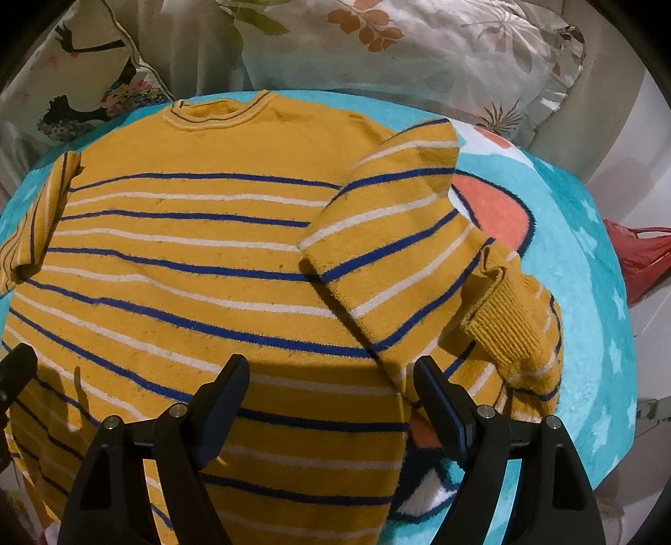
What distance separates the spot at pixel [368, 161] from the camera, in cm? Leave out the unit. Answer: 14.3
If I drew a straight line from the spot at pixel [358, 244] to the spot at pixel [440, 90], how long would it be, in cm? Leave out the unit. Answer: 28.3
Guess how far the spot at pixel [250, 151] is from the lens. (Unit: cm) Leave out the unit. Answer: 20.0
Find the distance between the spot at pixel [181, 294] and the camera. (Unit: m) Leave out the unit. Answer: 0.142
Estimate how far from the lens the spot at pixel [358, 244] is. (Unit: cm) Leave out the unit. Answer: 12.9
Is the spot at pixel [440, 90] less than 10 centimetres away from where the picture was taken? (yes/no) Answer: No.
